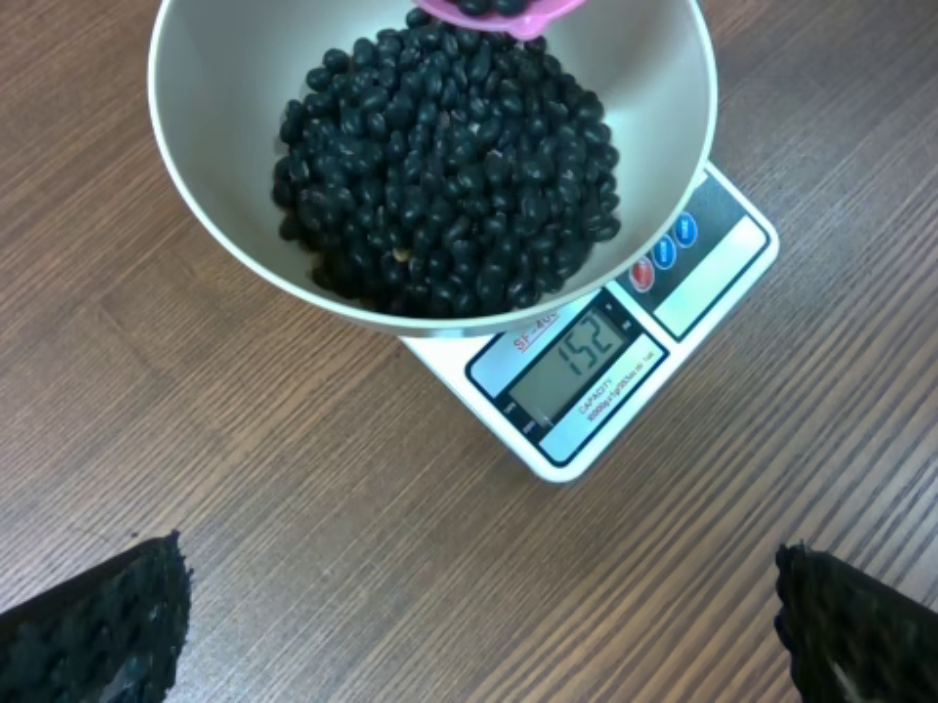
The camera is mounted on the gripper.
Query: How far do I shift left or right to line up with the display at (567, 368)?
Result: 28 millimetres to the right
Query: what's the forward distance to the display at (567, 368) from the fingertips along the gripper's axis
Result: 157 millimetres
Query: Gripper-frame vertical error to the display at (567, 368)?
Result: 46 millimetres down
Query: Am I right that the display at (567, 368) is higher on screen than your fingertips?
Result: yes
